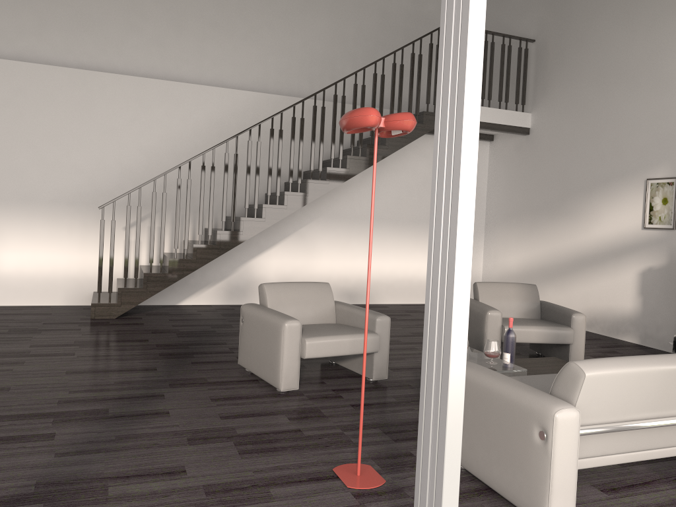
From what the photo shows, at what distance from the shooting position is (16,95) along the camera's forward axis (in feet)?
23.5

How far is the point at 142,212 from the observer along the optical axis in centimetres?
773

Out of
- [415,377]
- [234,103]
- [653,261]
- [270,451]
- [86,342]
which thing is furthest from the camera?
[234,103]

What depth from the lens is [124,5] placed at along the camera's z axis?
8.49 meters

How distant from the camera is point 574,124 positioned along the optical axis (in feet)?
25.9

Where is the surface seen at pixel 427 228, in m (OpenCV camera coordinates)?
(1.42, -0.03, 9.30)

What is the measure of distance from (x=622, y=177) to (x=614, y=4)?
220 cm

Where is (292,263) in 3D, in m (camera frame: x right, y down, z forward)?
(-0.67, 0.47, 8.51)

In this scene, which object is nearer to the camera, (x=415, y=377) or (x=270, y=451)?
(x=270, y=451)

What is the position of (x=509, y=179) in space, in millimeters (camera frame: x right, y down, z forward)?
(2678, -797, 9145)

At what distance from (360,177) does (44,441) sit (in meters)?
6.34

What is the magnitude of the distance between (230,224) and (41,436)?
15.5 feet

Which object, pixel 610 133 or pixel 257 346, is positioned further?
pixel 610 133

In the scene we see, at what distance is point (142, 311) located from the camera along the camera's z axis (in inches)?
286

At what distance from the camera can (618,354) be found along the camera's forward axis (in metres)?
6.15

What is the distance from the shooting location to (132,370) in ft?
15.1

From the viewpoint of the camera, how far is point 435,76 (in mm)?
8151

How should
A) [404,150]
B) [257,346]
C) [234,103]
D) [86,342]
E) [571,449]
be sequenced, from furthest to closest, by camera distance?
[404,150]
[234,103]
[86,342]
[257,346]
[571,449]

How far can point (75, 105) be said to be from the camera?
7.40 metres

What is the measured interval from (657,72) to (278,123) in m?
4.81

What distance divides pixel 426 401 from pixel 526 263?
7385 mm

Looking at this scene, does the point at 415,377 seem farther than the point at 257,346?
Yes

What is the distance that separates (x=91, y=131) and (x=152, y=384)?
440 cm
